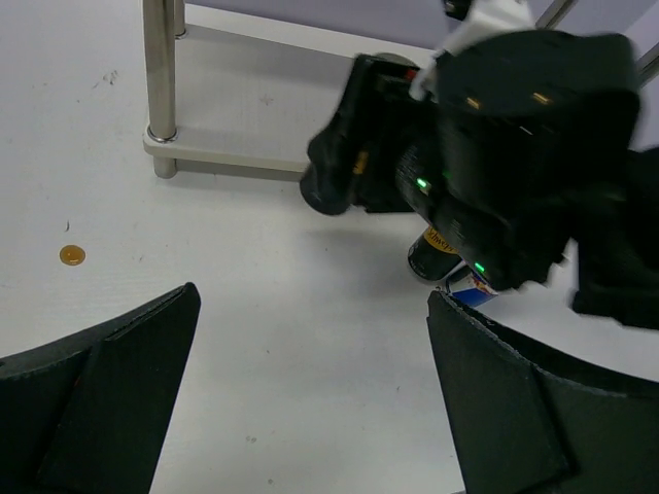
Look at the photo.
**Which is closest to the camera between the spot at pixel 439,402 and the spot at pixel 288,55?**
The spot at pixel 439,402.

**Which is closest to the camera between the spot at pixel 227,473 and the spot at pixel 241,187?**
The spot at pixel 227,473.

**Which is closest to the camera between the spot at pixel 345,316 and the spot at pixel 79,383?**
The spot at pixel 79,383.

**how far apart the spot at pixel 345,316 and the spot at pixel 288,55
Round it.**
~35 centimetres.

**What's the range from the camera to the spot at pixel 289,414? Round it.**
~40 centimetres.

**How far does the spot at pixel 79,383 sit from the spot at pixel 241,187? Round it.**
~43 centimetres.

**What is the direct line distance between the spot at pixel 439,402 and the spot at pixel 289,414? Round it.**
~17 centimetres.

